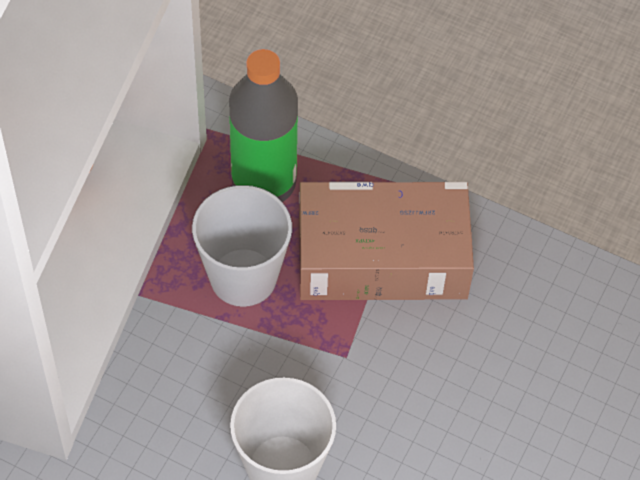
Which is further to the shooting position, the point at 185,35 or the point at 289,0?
the point at 289,0

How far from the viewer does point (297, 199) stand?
1.737 m

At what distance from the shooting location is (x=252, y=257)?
169.7cm

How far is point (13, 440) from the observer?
158.8 cm

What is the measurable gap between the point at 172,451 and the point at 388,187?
0.322m

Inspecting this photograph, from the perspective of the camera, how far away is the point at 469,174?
2.715 meters

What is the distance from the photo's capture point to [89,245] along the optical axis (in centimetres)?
168.4

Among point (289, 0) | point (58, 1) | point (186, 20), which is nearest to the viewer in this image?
point (58, 1)

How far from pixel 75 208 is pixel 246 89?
0.738 feet

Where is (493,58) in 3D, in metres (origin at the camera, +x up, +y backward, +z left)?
(0.291, -2.831, -0.278)

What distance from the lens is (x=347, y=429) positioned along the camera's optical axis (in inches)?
63.42

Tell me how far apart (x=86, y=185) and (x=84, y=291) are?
118 mm

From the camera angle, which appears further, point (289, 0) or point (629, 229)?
point (289, 0)

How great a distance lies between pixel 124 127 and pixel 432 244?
0.340 metres

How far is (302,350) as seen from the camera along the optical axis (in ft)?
5.418

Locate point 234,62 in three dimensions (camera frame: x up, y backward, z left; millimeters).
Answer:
(283, -2814, 136)

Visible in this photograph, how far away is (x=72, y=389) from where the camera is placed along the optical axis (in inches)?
63.20
